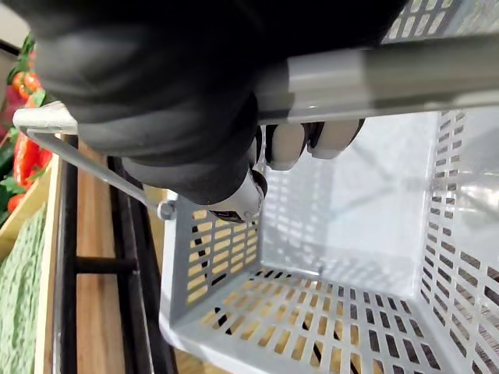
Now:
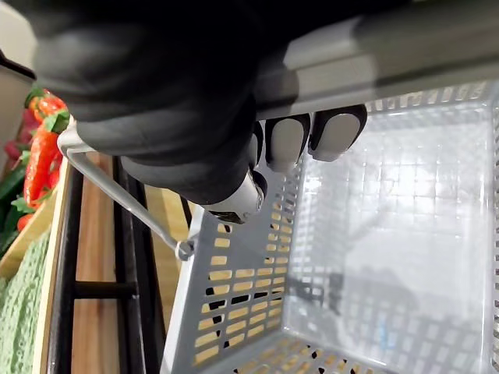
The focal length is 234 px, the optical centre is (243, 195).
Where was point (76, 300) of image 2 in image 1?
[78, 275]
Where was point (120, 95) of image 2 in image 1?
on the gripper
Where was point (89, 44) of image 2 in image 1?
on the gripper
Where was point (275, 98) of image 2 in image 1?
on the gripper
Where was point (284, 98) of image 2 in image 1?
on the gripper
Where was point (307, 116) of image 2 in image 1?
on the gripper
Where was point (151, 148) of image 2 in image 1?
on the gripper
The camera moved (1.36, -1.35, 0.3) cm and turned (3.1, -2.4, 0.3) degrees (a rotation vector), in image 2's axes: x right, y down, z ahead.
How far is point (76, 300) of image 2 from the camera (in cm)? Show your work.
Same point in image 1: (78, 275)
Lens distortion: small
Corrected for the turn = (78, 275) rotated by (-3.1, 2.4, -0.3) degrees = (90, 288)
Disparity in x = 90 - 76 = 14 px
Pixels from centre = 90 - 243 = -153 px
Depth = (focal length * move right - pixels from centre * move ahead) / disparity = (234 * 1.36 - (-153) * 0.3) / 14 = (318.24 - (-45.9)) / 14 = 364.14 / 14 = 26.0 cm
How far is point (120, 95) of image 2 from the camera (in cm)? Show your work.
Same point in image 1: it moves with the camera, so can't triangulate
Depth ≈ 4.5 cm
